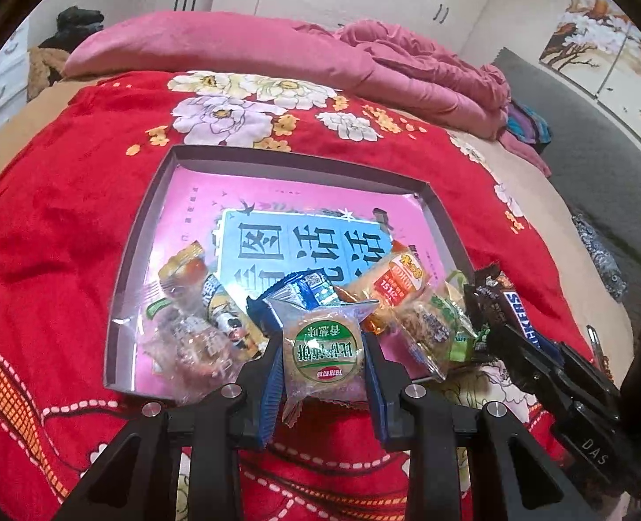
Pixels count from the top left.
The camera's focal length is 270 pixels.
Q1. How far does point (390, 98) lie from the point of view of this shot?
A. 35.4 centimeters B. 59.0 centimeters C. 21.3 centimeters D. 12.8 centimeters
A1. B. 59.0 centimeters

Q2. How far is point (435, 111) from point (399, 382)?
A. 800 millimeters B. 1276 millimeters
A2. A. 800 millimeters

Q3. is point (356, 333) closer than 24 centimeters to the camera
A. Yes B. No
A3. A. Yes

